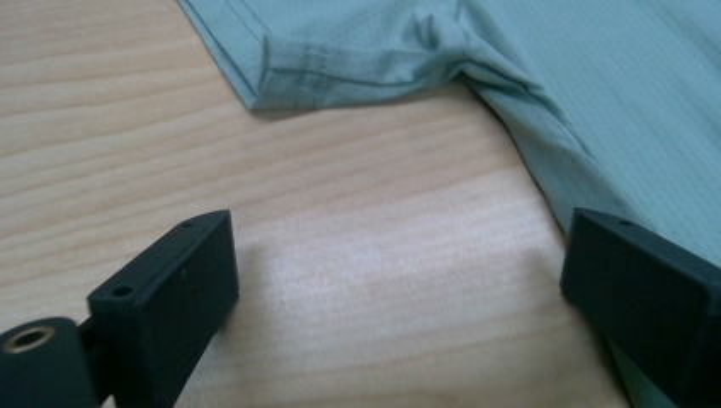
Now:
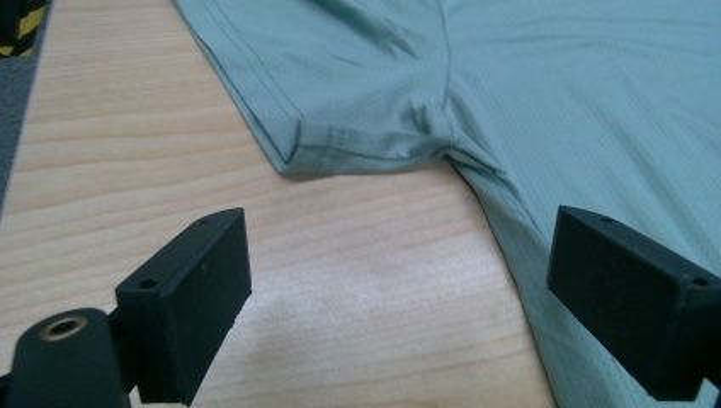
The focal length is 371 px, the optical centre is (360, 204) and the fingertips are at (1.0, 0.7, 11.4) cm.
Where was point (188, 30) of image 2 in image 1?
out of view
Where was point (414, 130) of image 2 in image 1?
[418, 47]
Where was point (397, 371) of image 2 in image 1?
[401, 352]
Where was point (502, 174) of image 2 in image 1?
[537, 90]
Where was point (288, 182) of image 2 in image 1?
[261, 122]
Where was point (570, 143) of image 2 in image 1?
[627, 53]
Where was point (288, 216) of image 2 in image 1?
[261, 162]
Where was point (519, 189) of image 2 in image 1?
[561, 109]
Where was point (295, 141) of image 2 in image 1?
[263, 65]
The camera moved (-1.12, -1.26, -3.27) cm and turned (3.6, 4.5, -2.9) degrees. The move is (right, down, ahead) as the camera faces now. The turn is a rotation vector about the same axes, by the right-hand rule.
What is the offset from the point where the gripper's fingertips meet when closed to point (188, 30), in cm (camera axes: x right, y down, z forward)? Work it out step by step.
Same point in image 1: out of view, so can't triangulate
Depth by eye ≈ 19.2 cm
Right of the camera = (x - centre x) · depth / focal length = (188 - 360) · 19.2 / 371 = -8.9 cm
Down from the camera = (y - centre y) · depth / focal length = (30 - 204) · 19.2 / 371 = -9.0 cm
Offset = (right, down, depth) - fingertips = (-8.9, -9.0, 19.2) - (1.0, 0.7, 11.4) = (-9.9, -9.7, 7.8) cm
Would the fingertips close on that exact spot? no
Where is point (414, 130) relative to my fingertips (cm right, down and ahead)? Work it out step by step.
Same point in image 1: (418, 47)
Lens distortion: small
Without the rotation = (418, 47) rotated by (-3.6, -4.5, 2.9) degrees = (394, 77)
Shift in y = 77 - 130 = -53 px
Pixels from centre = 77 - 204 = -127 px
Depth = (focal length · move down - pixels from centre · move ahead) / shift = (371 · (-1.26) - (-127) · (-3.27)) / (-53) = (-467.46 - 415.29) / (-53) = -882.75 / (-53) = 16.7 cm
Right of the camera = (x - centre x) · depth / focal length = (414 - 360) · 16.7 / 371 = 2.4 cm
Down from the camera = (y - centre y) · depth / focal length = (130 - 204) · 16.7 / 371 = -3.3 cm
Offset = (right, down, depth) - fingertips = (2.4, -3.3, 16.7) - (1.0, 0.7, 11.4) = (1.4, -4.0, 5.3) cm
Would the fingertips close on that exact spot? no
